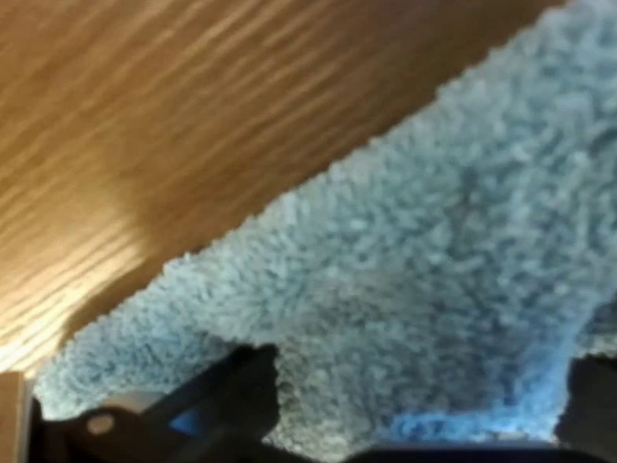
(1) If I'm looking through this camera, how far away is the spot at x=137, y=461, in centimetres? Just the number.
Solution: 8.8
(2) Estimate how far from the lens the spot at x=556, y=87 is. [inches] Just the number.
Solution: 3.9
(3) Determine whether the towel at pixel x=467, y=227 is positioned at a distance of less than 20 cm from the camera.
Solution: Yes
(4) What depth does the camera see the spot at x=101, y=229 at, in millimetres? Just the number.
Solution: 126
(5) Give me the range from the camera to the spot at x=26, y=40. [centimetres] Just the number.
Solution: 10.5
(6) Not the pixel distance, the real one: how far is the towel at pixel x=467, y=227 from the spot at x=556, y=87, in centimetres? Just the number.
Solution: 2.8
